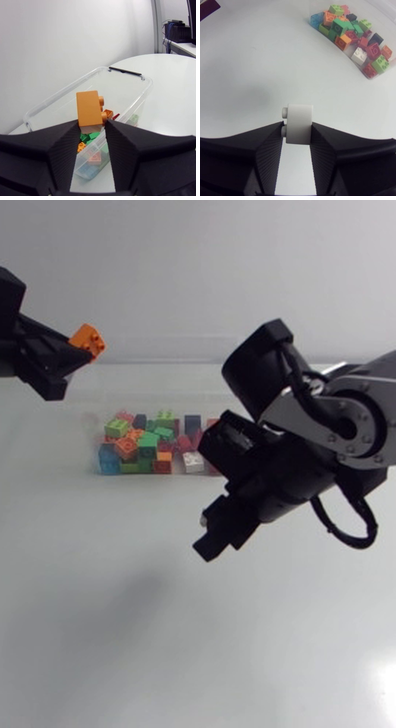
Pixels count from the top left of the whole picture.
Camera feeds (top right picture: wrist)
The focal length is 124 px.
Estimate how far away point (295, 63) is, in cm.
26.4
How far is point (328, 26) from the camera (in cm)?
25.8
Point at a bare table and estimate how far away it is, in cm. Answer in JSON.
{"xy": [237, 70], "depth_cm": 25.5}
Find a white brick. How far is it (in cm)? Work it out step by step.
Location: (298, 125)
Edge pixels: (296, 144), (297, 104)
Apparent size = sqrt((297 - 296)**2 + (144 - 104)**2) = 40 px
Actual size ~ 3.0 cm
Distance = focal length * actual size / apparent size = 124 * 3.0 / 40 = 9.3 cm
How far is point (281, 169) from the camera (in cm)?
19.2
